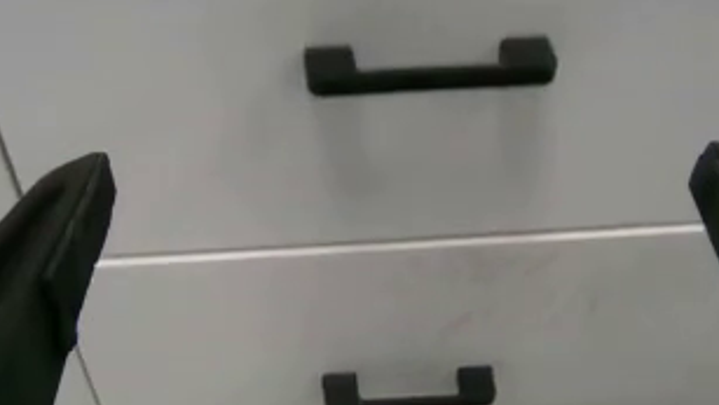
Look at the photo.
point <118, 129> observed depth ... 32.6 centimeters
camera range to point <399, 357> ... 43.8 centimeters
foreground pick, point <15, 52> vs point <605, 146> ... point <15, 52>
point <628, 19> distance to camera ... 31.3 centimeters
